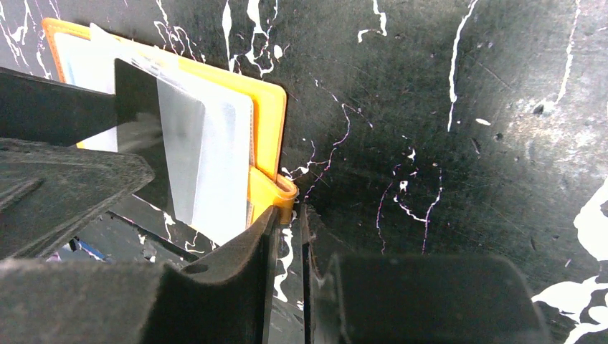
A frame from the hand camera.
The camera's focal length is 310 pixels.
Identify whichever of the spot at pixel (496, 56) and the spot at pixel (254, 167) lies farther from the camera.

spot at pixel (254, 167)

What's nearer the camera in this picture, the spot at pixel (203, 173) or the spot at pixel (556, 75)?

spot at pixel (556, 75)

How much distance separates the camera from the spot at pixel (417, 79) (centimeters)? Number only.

10.4

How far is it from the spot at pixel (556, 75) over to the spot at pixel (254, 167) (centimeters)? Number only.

11.4

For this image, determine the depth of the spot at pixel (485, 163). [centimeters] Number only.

10.5

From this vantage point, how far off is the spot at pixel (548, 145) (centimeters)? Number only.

9.4

